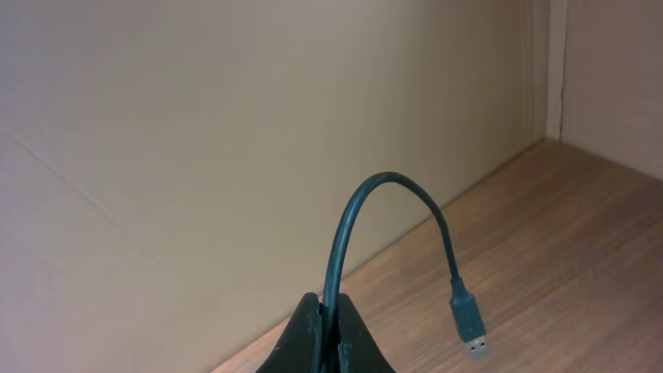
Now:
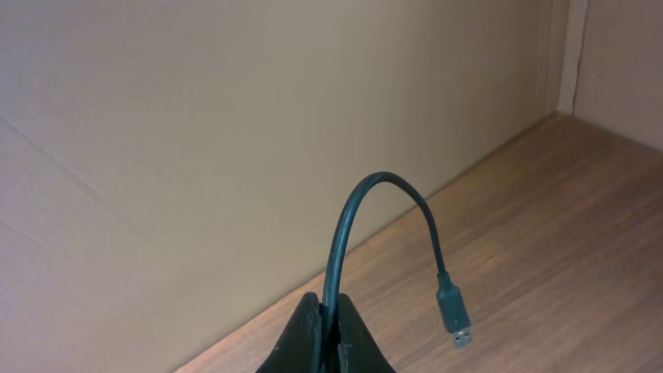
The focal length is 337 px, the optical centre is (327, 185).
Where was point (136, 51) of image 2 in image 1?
[151, 90]
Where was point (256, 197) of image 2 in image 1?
[259, 221]
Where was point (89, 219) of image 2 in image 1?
[103, 242]
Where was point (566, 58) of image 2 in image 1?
[550, 87]
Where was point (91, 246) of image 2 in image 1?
[103, 268]
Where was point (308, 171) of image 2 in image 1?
[308, 196]
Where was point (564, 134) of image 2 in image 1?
[553, 158]
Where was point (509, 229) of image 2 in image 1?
[502, 250]
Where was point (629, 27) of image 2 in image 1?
[603, 60]
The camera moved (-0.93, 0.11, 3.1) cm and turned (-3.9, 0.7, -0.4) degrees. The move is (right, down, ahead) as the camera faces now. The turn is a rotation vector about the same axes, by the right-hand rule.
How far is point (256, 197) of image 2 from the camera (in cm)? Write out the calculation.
Match in image 1: (259, 221)
Lens distortion: small
Without the rotation = (259, 221) rotated by (3.9, -0.7, 0.4) degrees = (255, 198)
Disparity in x = 255 - 256 = -1 px, too small to triangulate
Depth by eye: about 52.7 cm
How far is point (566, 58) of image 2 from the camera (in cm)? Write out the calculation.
Match in image 1: (550, 87)
Lens distortion: small
Without the rotation = (550, 87) rotated by (3.9, -0.7, 0.4) degrees = (550, 64)
Disparity in x = 550 - 566 = -16 px
Pixels from centre = 550 - 327 = 223 px
Depth = (focal length * move right - pixels from centre * move ahead) / disparity = (337 * (-0.93) - 223 * 3.1) / (-16) = (-313.41 - 691.3) / (-16) = -1004.71 / (-16) = 62.8 cm
